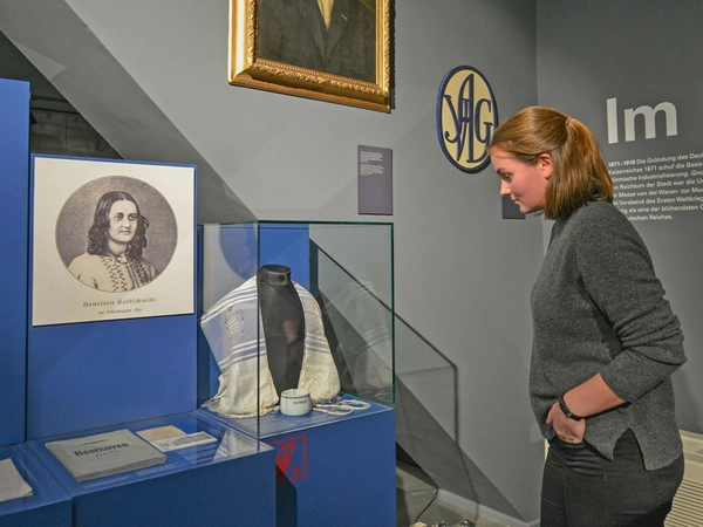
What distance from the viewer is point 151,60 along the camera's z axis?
79.4 inches

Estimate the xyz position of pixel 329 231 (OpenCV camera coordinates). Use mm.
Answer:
(-66, -99, 1896)

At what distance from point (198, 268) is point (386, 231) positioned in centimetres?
56

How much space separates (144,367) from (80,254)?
345mm

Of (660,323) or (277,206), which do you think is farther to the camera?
(277,206)

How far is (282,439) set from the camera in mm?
1559

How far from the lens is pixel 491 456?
3.19m

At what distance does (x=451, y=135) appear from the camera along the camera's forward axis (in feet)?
9.90

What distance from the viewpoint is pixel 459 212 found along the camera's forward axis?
3053 mm

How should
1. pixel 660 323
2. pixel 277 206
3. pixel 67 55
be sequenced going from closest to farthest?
1. pixel 660 323
2. pixel 67 55
3. pixel 277 206

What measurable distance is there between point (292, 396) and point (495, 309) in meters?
1.80

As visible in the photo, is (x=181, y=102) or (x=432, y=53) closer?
(x=181, y=102)

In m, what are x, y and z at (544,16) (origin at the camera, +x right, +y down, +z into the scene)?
(1.09, -1.40, 3.52)

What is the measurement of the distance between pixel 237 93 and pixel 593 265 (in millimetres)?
1456

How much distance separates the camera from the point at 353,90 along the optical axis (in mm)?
2533

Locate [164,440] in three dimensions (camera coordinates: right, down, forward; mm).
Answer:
(-445, 423, 1478)

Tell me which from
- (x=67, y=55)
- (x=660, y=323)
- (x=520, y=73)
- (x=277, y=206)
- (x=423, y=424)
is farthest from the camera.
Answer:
(x=520, y=73)

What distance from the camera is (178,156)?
2082mm

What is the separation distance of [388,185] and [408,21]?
0.78 metres

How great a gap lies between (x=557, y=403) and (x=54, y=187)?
4.27 ft

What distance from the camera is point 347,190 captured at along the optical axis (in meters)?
2.56

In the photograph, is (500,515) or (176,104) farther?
(500,515)

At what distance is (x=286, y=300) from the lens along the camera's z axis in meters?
1.79
